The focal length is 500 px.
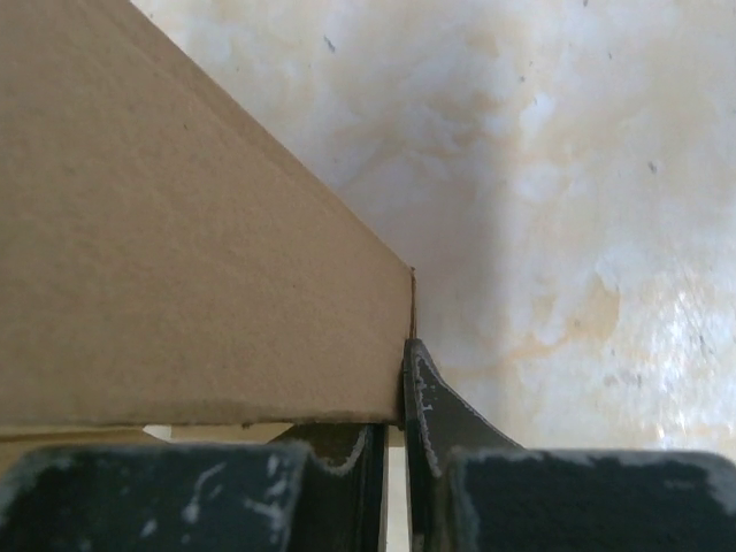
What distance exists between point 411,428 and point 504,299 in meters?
0.084

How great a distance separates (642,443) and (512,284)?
0.064m

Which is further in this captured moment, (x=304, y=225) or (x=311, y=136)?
(x=311, y=136)

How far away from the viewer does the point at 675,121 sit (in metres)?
0.139

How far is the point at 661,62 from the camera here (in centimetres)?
13.9

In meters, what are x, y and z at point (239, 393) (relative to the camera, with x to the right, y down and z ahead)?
(-0.019, 0.017, 0.075)

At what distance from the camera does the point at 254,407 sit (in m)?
0.077

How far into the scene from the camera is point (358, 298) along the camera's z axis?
0.117 metres

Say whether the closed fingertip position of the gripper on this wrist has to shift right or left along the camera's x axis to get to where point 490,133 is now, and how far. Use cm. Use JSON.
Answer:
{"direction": "right", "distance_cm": 3.0}

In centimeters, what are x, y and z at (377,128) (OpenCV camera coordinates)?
(0.4, -5.0, 16.9)

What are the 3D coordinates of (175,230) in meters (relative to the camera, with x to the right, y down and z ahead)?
(-0.026, -0.006, 0.070)

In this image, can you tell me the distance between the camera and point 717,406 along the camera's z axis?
0.457 ft

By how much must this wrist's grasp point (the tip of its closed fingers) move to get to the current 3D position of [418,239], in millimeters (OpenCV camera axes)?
(7, -34, 18)

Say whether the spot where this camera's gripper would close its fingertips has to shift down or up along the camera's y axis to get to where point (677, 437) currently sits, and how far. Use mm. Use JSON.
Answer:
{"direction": "down", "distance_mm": 28}

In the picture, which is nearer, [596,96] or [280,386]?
[280,386]

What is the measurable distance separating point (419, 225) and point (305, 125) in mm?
54

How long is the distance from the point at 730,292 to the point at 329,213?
12.0 centimetres

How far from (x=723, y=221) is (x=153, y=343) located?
152 millimetres

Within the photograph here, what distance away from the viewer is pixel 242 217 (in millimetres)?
82

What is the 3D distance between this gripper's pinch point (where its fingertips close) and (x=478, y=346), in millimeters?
30

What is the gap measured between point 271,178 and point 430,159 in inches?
3.30

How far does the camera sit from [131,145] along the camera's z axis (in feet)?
0.213

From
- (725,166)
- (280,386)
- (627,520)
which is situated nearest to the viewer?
(627,520)

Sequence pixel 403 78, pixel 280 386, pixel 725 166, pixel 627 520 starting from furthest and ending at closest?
1. pixel 403 78
2. pixel 725 166
3. pixel 280 386
4. pixel 627 520

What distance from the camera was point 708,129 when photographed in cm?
13.6

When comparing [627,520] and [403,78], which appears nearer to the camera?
[627,520]

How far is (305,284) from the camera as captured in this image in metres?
0.097
